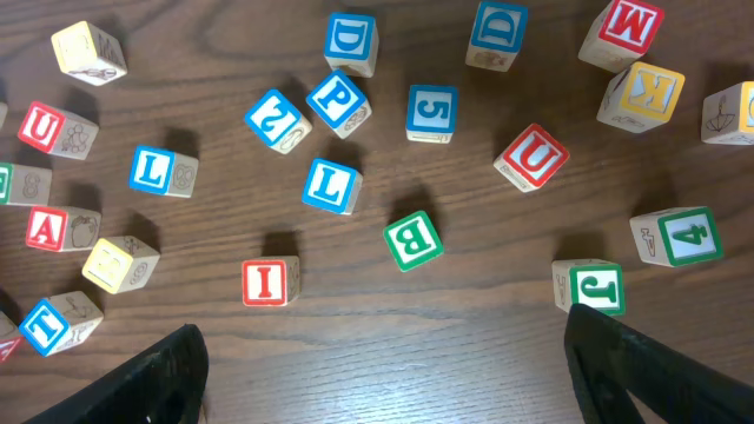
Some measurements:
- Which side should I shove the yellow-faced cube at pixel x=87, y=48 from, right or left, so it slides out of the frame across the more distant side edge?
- Left
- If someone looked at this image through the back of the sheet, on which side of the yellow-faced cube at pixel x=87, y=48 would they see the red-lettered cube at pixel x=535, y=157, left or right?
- Left
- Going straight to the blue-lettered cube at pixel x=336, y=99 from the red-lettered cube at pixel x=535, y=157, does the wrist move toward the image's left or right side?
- Left
